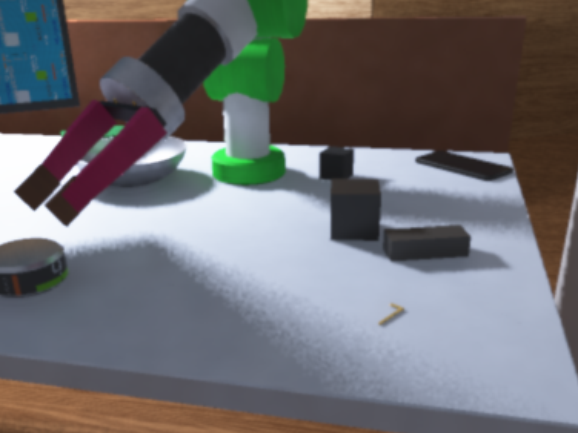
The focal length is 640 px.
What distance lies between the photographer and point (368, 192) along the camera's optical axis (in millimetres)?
750

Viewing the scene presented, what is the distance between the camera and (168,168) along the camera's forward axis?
0.95 meters

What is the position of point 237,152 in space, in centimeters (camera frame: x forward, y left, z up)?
(97.5, 7.8, 9.5)

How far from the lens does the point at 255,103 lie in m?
0.95

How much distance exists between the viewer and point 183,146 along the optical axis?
40.02 inches

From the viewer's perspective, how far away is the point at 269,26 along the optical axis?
626 millimetres

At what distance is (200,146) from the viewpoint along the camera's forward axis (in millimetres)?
1183

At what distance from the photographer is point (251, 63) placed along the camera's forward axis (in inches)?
35.91

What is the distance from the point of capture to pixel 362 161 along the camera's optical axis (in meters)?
1.07
